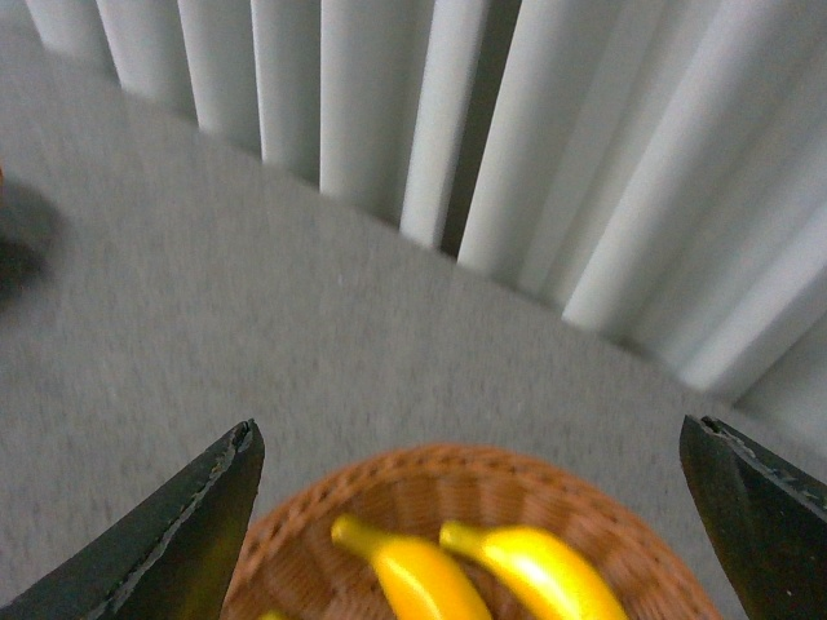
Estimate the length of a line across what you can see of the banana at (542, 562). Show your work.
Physical size ≈ 3.6 cm
Endpoints: (517, 596), (559, 540)
Size in the image = √((559 - 517)² + (596 - 540)²) = 70 px
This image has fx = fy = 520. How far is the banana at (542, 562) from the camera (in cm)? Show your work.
Distance from the camera = focal length · physical size / size in the image = 520 · 3.6 / 70 = 26.7 cm
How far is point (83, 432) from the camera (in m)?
0.326
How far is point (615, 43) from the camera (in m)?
0.345
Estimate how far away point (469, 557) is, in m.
0.278
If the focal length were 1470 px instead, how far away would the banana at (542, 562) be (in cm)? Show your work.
Distance from the camera = focal length · physical size / size in the image = 1470 · 3.6 / 70 = 75.6 cm
